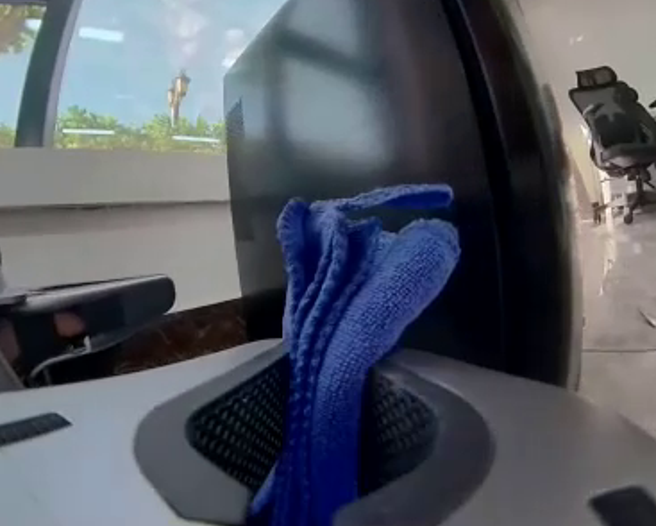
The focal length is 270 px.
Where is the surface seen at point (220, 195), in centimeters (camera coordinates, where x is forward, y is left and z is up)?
(48.7, 20.8, 12.4)

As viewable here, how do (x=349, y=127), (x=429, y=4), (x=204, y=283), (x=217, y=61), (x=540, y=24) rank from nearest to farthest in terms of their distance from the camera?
(x=429, y=4) < (x=349, y=127) < (x=204, y=283) < (x=217, y=61) < (x=540, y=24)

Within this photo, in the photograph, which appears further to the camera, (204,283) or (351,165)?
(204,283)

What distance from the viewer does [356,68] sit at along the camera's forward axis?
0.176 meters

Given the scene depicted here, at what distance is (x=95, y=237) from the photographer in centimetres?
36.7

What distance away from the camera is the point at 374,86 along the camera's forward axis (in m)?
0.170

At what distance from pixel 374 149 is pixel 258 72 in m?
0.211

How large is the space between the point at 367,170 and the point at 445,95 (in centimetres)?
7.7

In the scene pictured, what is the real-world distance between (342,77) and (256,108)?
0.148 meters

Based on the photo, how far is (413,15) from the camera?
131 mm

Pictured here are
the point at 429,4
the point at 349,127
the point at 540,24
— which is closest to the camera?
the point at 429,4

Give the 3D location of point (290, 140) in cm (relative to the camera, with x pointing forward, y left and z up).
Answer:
(25.1, 3.8, 12.2)

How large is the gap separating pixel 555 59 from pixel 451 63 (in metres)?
3.567

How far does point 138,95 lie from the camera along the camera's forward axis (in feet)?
2.227

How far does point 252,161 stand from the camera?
1.021ft

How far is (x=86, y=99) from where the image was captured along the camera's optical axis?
0.560 metres

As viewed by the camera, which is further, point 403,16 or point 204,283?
point 204,283

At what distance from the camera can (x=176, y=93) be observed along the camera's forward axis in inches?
30.36

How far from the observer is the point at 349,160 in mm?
203

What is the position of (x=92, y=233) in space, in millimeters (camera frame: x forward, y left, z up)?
(363, 392, 31)

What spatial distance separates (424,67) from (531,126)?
7.7 cm

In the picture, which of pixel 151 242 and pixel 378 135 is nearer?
pixel 378 135

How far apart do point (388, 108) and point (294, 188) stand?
0.127 meters
